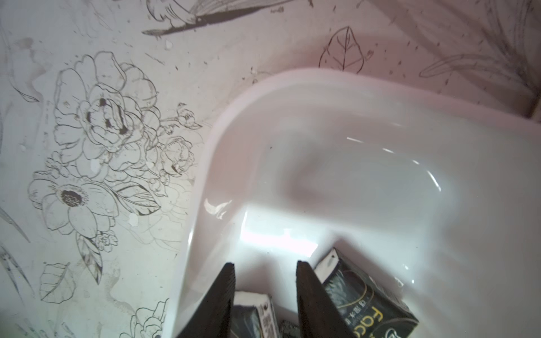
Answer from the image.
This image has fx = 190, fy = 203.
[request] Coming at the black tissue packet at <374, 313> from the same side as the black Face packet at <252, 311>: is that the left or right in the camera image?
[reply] Left
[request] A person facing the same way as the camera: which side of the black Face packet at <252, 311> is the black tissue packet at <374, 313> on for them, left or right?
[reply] Right
